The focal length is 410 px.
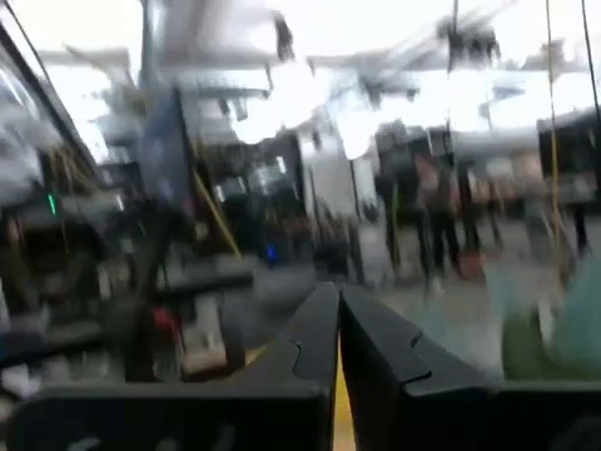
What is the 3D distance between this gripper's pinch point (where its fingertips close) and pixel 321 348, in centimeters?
4.1

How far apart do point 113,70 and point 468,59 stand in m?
3.204

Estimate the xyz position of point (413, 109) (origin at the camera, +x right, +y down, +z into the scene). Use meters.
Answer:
(1.094, -1.117, 3.917)

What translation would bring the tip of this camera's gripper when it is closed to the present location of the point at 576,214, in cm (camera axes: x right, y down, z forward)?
(205.0, -9.8, 288.7)

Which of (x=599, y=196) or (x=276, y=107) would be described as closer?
(x=599, y=196)

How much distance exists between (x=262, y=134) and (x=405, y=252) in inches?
70.98

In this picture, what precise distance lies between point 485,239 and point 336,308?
4.241 m

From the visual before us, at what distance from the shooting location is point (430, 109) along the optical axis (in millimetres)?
3907

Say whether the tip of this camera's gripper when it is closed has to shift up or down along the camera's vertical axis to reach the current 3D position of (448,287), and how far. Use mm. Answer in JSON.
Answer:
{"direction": "down", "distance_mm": 560}

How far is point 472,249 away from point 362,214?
1127 millimetres

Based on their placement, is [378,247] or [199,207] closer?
[199,207]

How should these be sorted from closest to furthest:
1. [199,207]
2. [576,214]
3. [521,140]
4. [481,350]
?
[199,207], [481,350], [576,214], [521,140]

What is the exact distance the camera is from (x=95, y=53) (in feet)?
10.934

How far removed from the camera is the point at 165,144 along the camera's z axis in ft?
3.809

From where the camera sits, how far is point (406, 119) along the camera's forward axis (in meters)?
3.927

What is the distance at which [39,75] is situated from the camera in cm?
326.0

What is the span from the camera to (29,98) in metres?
3.475

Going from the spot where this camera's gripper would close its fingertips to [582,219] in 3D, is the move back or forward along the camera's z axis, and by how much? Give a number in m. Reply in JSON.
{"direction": "forward", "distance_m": 2.850}

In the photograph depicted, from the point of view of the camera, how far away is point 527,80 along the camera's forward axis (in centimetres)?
371.9

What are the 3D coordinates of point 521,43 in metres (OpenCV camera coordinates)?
(1.865, -1.536, 3.392)

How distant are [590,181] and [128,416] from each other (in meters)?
3.599

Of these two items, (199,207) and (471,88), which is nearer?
(199,207)

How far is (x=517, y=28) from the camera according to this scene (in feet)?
11.108

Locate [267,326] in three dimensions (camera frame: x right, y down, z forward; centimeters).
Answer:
(-4.4, 13.5, 54.4)

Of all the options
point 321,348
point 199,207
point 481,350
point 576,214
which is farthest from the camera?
point 576,214

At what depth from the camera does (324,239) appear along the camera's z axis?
13.086 feet

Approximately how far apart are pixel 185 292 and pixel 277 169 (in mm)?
2991
